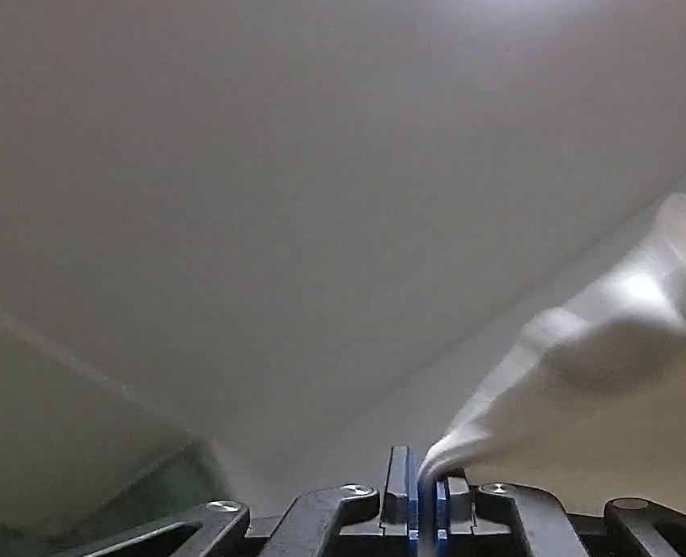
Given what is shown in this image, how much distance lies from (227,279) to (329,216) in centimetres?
25.9

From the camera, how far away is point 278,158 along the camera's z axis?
114.8cm

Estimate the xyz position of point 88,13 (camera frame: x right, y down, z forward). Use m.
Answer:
(-0.413, -0.419, 0.829)

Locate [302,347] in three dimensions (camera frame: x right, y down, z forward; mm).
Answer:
(-104, 176, 1544)

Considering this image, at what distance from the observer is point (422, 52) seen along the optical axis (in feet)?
3.65

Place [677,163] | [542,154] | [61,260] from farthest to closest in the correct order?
1. [677,163]
2. [542,154]
3. [61,260]

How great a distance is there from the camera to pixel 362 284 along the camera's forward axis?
148.5cm

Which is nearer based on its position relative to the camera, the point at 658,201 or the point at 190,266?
the point at 190,266

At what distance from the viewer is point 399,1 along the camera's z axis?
3.340ft

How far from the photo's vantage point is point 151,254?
1.17 metres

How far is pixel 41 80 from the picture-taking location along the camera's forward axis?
0.86 m

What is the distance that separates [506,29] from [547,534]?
49.11 inches

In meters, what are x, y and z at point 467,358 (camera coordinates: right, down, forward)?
(0.377, 0.244, 1.797)

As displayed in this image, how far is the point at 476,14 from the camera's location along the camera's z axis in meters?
1.10

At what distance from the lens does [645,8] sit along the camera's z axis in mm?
1244

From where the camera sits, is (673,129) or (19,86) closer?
(19,86)

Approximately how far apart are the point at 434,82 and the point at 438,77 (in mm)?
15

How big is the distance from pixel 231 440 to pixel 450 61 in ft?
3.85

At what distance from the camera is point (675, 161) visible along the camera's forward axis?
174.1cm

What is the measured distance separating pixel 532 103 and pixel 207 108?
2.470ft

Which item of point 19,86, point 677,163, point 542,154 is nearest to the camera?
point 19,86

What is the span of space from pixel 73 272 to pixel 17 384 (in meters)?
0.34
